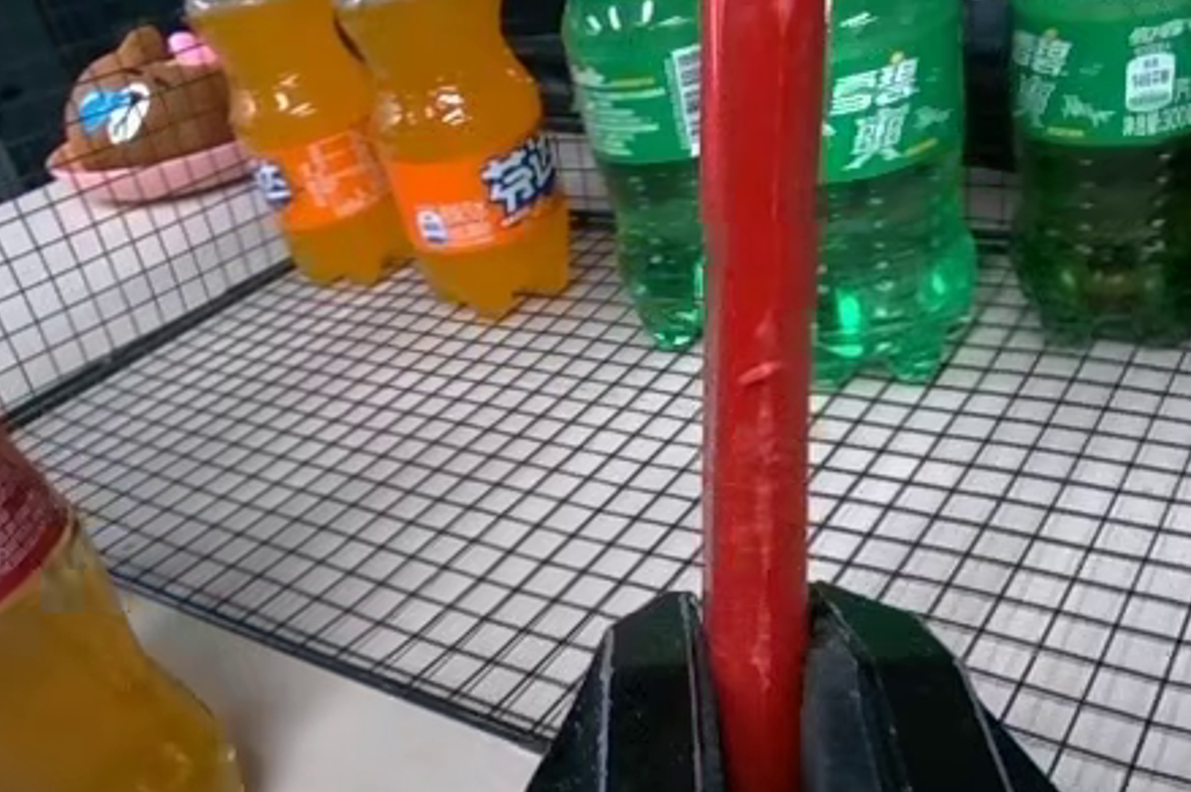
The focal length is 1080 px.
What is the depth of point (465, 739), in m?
0.236
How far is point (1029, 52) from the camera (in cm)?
27.8
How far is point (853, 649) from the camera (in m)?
0.080
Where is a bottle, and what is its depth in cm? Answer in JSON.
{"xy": [465, 147], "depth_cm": 36.6}
